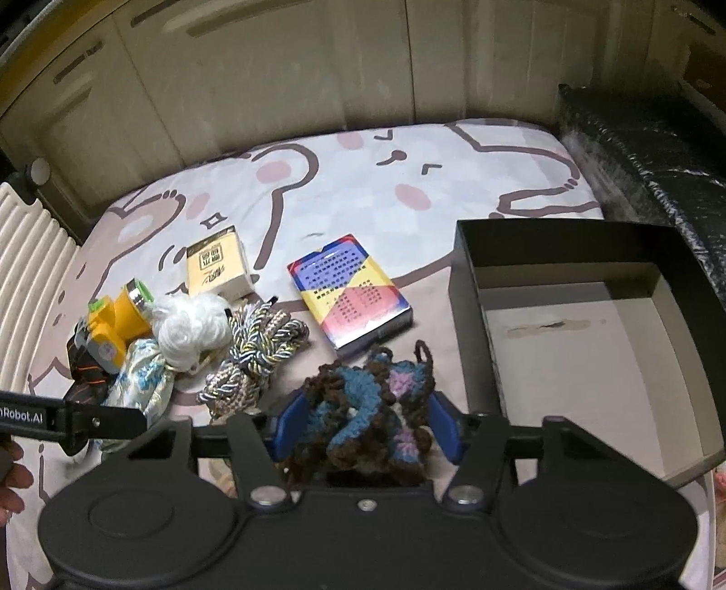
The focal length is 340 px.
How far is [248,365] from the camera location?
0.19m

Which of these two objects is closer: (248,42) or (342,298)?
(342,298)

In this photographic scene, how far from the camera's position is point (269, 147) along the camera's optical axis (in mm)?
394

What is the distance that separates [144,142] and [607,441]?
639 millimetres

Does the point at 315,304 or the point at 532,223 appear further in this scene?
the point at 315,304

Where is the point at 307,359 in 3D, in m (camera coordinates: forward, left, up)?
(0.232, 0.044, -0.031)

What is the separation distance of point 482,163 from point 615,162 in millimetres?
150

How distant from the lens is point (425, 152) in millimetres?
352

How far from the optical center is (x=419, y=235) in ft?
0.93

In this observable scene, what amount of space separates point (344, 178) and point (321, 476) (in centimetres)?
30.3

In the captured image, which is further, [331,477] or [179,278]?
[179,278]

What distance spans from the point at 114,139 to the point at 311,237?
40.0cm

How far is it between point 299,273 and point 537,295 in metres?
0.18

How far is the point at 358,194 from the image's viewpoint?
0.33m

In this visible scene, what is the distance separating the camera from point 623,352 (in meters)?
0.20

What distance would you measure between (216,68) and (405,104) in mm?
250

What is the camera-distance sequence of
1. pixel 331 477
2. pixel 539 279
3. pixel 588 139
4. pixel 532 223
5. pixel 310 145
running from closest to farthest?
pixel 331 477, pixel 532 223, pixel 539 279, pixel 588 139, pixel 310 145

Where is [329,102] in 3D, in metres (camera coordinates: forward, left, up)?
(0.370, 0.052, 0.273)

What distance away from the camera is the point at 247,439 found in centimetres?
7.6

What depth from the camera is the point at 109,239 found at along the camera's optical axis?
0.38 metres

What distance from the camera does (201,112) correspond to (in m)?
0.36

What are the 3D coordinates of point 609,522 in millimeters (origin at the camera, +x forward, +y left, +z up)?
(40, -42, -36)

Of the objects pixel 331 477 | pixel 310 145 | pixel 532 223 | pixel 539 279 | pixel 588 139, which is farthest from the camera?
pixel 310 145
